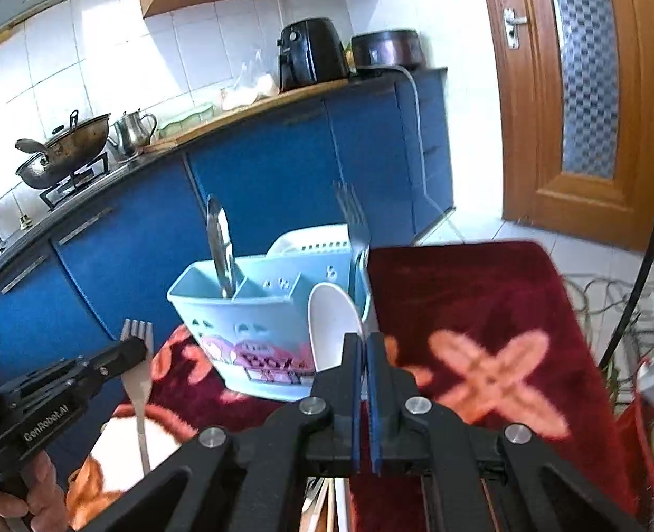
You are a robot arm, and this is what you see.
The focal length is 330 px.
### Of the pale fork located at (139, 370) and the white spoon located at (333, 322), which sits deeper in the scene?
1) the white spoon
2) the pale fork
2) the pale fork

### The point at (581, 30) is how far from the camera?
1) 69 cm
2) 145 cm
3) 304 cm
1) 69 cm

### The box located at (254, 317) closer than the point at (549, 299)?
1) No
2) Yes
2) Yes

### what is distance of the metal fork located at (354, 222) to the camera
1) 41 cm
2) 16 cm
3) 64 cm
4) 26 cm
4) 26 cm

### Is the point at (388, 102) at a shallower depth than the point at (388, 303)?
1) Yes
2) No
2) No

